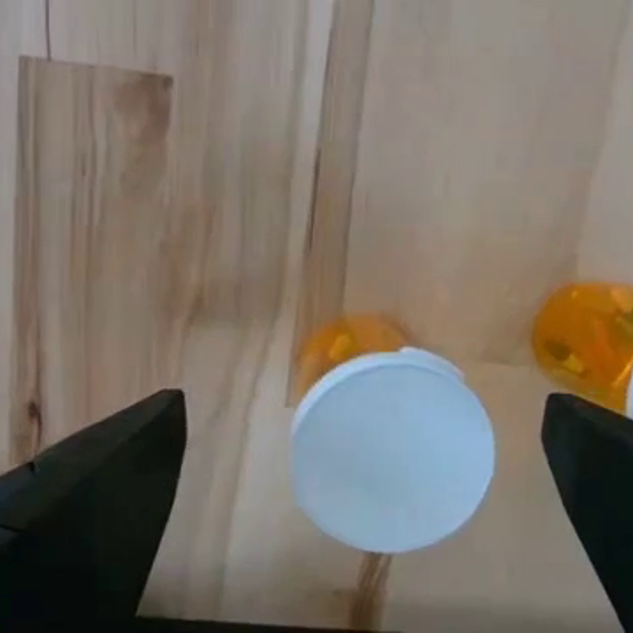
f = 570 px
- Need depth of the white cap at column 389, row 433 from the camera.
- About 11.7 cm.
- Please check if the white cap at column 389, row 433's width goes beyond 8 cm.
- No.
